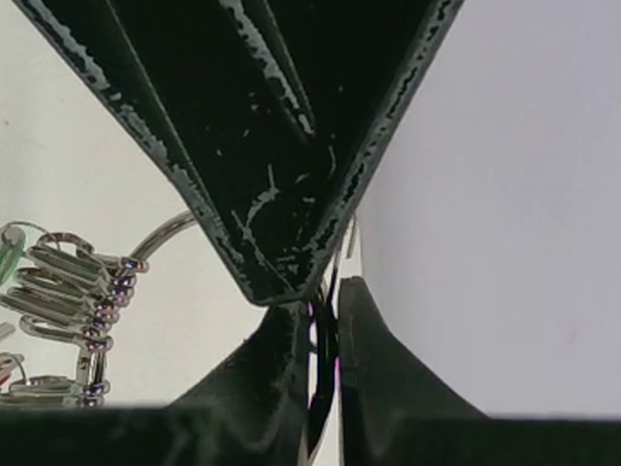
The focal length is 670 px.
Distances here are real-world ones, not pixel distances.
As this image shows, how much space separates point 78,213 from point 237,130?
1.212ft

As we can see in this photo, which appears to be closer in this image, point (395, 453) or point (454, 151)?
point (395, 453)

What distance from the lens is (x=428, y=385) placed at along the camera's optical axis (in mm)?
87

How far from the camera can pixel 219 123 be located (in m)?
0.099

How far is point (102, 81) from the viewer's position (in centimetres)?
9.5

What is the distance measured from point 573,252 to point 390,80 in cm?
64.6

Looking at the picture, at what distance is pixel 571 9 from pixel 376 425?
716mm

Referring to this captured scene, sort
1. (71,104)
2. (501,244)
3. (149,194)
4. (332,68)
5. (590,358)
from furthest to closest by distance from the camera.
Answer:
(501,244), (590,358), (149,194), (71,104), (332,68)

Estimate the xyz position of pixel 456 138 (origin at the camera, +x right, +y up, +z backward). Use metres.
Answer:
(0.164, 0.106, -0.748)

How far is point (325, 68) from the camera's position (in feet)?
0.297

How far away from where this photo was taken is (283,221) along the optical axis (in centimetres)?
10.9

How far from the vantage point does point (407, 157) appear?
77.7cm

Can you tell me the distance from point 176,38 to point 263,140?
0.062 ft

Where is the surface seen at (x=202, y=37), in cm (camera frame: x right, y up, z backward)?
(-1.5, 2.7, -9.1)

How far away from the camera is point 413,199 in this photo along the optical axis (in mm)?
774

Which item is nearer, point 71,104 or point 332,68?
point 332,68

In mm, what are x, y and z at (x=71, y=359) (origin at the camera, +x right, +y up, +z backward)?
(-149, -79, -427)

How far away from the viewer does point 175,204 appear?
0.519 m

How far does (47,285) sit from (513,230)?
60.3 cm

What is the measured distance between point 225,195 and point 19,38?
36.5 cm

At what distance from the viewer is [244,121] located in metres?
0.098

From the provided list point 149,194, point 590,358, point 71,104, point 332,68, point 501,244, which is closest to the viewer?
point 332,68

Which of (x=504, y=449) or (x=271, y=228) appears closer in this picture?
(x=504, y=449)
